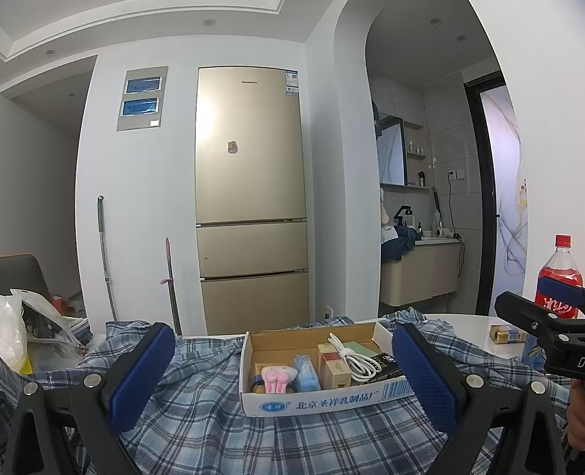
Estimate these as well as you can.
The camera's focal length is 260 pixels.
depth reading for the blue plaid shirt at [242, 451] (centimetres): 20
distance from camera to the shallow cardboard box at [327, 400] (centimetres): 26
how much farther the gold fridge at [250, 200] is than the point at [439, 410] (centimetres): 113
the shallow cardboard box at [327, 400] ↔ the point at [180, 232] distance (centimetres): 153
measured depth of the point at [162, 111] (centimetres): 148
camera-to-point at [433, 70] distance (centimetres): 176
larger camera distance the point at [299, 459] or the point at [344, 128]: point at [344, 128]
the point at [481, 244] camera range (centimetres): 171
